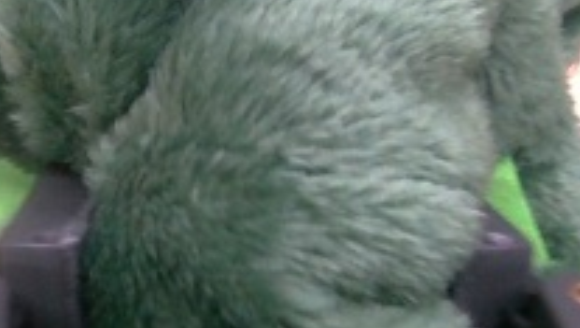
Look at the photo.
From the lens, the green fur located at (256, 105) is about 69 mm away.
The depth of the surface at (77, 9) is 72 mm.
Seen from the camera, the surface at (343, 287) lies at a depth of 67 mm.
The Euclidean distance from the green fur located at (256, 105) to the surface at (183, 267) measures 20 mm.
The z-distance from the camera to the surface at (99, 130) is 75 mm.
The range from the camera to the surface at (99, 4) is 72 mm.
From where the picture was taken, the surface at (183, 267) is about 67 mm away.
